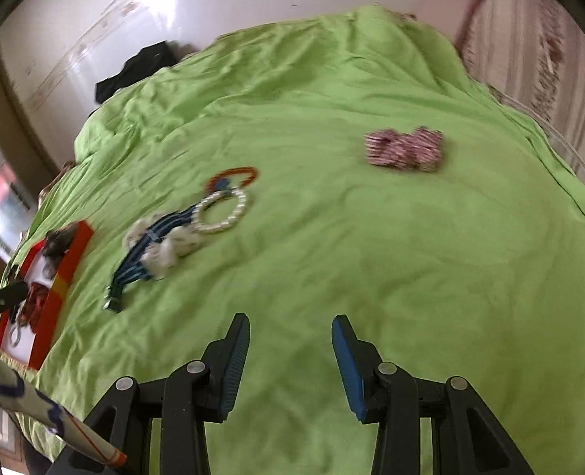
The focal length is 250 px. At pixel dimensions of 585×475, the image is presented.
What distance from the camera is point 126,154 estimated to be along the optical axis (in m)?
0.518

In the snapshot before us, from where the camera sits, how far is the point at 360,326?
0.153 metres

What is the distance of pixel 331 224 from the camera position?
0.217 metres

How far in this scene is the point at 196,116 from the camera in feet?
1.606

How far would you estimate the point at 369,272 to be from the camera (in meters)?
0.178

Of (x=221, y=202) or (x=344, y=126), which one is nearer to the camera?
(x=221, y=202)

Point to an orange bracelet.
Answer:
[232,176]

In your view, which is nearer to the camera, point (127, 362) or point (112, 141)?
point (127, 362)

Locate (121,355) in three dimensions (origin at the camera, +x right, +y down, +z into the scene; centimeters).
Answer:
(-15.5, 10.3, 16.5)

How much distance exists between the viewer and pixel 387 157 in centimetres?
24.1

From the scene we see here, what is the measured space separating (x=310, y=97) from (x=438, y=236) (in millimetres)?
369

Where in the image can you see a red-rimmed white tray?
[63, 273]

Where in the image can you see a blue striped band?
[135, 256]

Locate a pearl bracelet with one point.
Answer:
(222, 213)

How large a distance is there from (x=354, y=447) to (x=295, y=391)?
0.169 feet

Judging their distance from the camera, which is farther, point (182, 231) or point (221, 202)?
point (221, 202)

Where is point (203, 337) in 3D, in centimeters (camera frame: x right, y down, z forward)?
(-6.8, 7.6, 16.9)

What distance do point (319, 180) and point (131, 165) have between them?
1.564 feet

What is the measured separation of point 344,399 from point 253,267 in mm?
128

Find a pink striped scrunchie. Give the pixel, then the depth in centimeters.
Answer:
[405, 150], 22.6 centimeters

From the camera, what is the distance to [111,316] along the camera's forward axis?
203 millimetres

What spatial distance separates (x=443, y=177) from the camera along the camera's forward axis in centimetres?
21.8
